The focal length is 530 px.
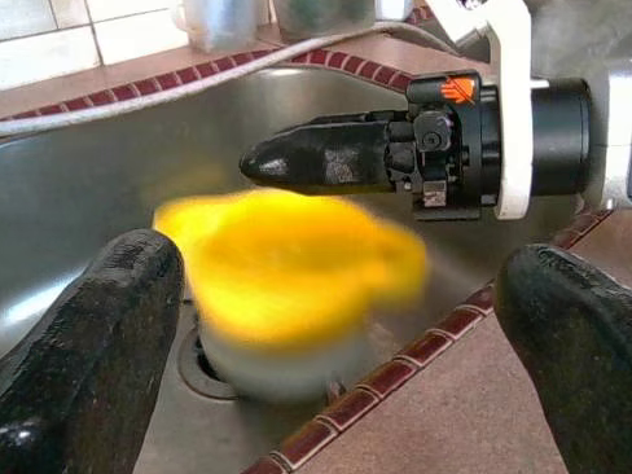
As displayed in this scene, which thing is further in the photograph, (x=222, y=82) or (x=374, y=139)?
(x=222, y=82)

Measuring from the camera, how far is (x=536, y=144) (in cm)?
19.5

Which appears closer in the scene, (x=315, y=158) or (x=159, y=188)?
(x=315, y=158)

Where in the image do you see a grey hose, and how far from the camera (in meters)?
[149,100], 0.409 meters

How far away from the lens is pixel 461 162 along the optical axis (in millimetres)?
199

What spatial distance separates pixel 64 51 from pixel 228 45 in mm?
142

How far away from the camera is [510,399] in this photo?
176 mm

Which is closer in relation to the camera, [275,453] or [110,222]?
[275,453]

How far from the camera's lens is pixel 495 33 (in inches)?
7.21

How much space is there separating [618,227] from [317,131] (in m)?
0.152

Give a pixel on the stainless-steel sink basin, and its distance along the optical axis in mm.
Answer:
(3, 237), 383 mm

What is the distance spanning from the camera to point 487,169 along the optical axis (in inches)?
7.79

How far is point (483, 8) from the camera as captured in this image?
181 millimetres

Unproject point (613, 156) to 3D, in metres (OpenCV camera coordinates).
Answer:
(0.107, -0.029, 0.189)

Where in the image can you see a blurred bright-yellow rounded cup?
(289, 266)

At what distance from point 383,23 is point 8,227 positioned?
1.294 feet

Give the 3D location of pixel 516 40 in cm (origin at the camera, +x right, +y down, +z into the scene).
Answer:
(6.9, -6.8, 18.1)

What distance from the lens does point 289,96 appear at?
48.8 centimetres

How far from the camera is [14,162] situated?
36.9cm

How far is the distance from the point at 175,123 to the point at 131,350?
392 millimetres
